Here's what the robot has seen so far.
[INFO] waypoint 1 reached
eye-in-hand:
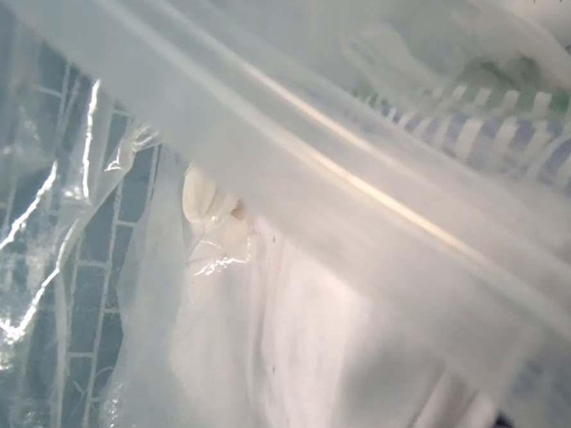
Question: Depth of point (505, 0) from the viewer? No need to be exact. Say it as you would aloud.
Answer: one hundred ninety-five millimetres

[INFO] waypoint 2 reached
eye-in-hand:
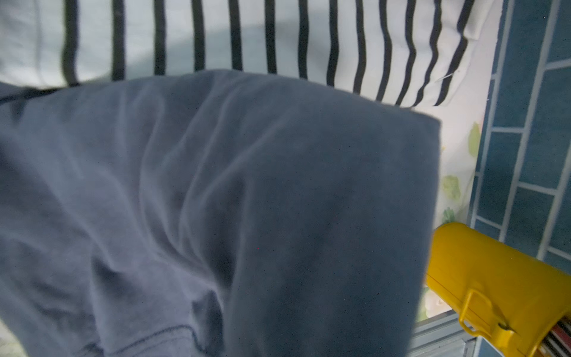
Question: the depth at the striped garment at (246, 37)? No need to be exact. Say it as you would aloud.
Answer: one hundred twenty-six millimetres

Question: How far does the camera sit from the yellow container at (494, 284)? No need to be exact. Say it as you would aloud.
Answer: one hundred ninety-two millimetres

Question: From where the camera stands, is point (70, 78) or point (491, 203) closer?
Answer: point (70, 78)

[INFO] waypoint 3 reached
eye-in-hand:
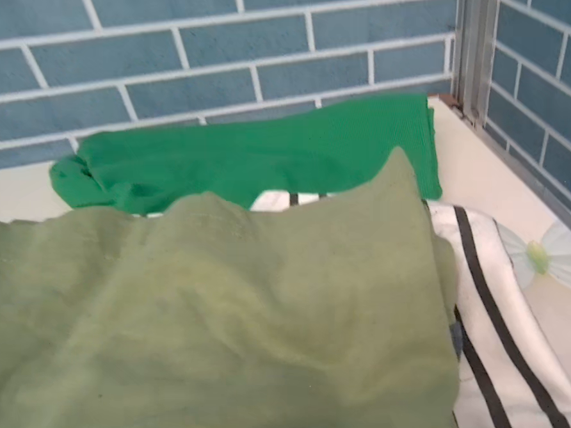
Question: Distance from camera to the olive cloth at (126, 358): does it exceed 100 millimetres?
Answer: yes

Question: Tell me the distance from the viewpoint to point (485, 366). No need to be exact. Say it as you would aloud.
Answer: one hundred fifty-six millimetres

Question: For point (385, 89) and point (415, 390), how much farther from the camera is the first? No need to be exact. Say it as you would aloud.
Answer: three hundred fifty-two millimetres

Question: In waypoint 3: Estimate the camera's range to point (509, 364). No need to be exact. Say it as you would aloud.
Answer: one hundred fifty-one millimetres

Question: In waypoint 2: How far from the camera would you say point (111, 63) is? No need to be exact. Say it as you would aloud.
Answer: one hundred nine millimetres

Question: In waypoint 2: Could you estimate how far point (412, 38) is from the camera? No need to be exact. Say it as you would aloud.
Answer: one hundred sixty-five millimetres

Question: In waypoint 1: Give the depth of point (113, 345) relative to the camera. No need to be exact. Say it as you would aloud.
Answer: six hundred ninety-nine millimetres

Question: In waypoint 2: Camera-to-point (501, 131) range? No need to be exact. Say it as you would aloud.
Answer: two hundred seventy-five millimetres

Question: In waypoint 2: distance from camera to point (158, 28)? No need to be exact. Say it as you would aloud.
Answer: one hundred twelve millimetres

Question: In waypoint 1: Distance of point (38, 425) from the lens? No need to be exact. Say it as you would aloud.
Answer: six hundred sixty millimetres

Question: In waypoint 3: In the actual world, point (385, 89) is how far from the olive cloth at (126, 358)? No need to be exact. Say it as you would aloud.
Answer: four hundred fifteen millimetres

